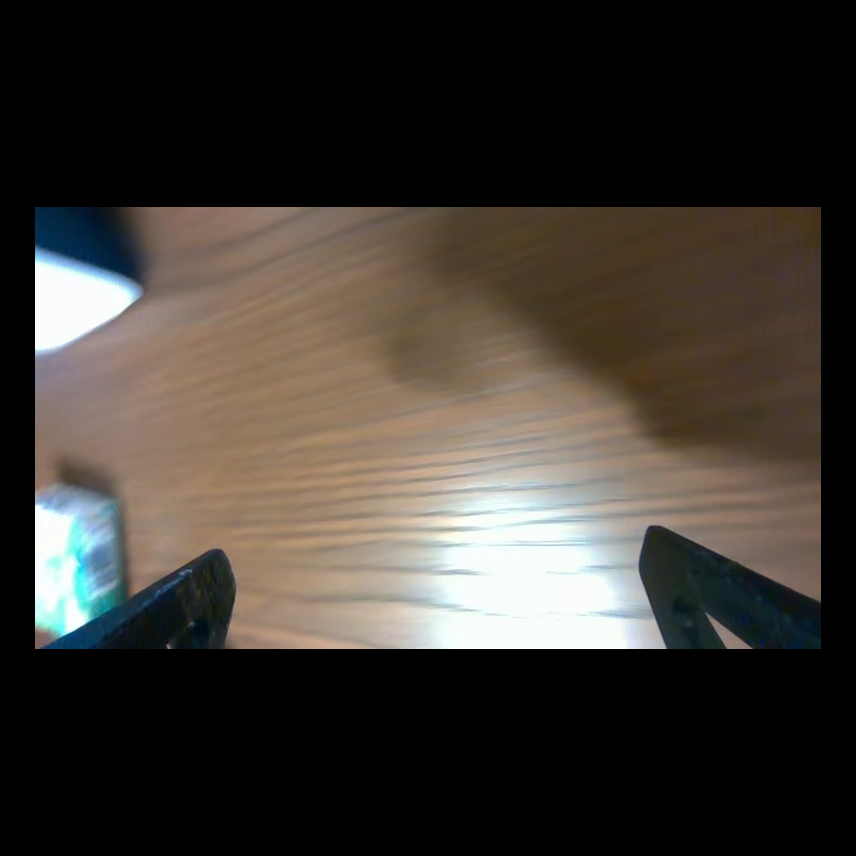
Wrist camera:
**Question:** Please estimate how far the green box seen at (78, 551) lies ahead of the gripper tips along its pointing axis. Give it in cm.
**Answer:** 8.4

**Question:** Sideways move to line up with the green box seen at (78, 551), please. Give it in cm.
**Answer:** 17.8 to the left

